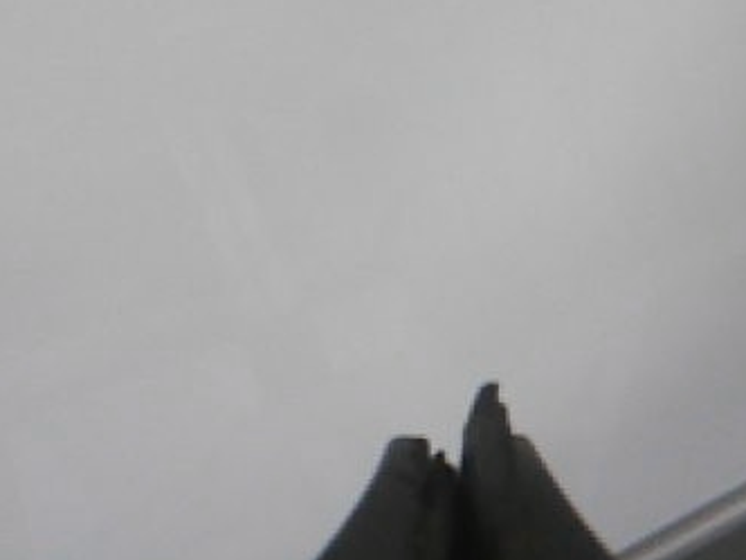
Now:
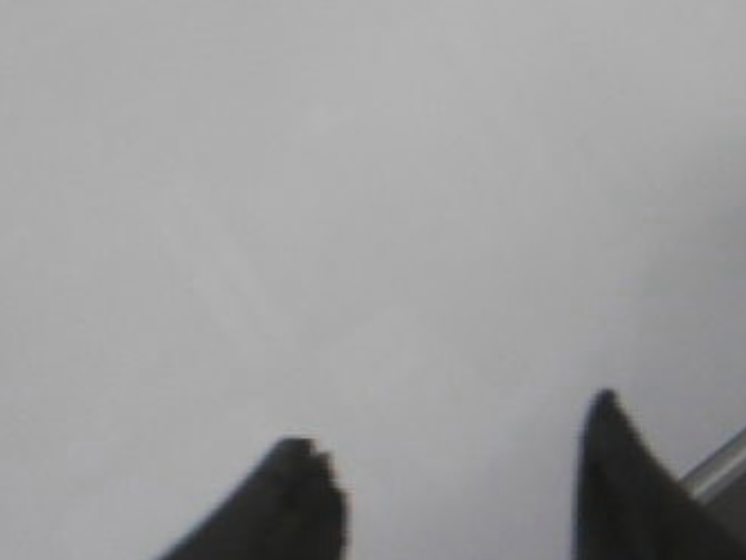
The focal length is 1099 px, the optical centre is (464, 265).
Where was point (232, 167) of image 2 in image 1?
[325, 116]
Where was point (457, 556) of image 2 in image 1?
hidden
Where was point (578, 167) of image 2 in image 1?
[655, 189]
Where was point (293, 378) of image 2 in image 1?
[334, 342]
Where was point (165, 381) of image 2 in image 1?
[210, 317]
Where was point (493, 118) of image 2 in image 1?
[586, 121]
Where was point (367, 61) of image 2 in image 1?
[479, 38]
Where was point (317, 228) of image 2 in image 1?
[393, 195]
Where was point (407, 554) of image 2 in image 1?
hidden
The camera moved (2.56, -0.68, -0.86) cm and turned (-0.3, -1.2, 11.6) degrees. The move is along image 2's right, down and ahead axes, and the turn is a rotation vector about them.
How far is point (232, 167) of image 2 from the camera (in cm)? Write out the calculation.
Match in image 1: (325, 116)
Lens distortion: small
Corrected for the turn = (325, 116) rotated by (0.3, 1.2, -11.6) degrees = (320, 139)
Disparity in x = 320 - 232 = 88 px
Pixels from centre = 320 - 464 = -144 px
Depth = (focal length * move right - pixels from centre * move ahead) / disparity = (1099 * 2.56 - (-144) * (-0.86)) / 88 = (2813.44 - 123.84) / 88 = 2689.6 / 88 = 30.6 cm
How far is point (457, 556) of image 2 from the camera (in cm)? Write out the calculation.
Match in image 1: hidden, so can't triangulate
Estimated depth ≈ 38.4 cm
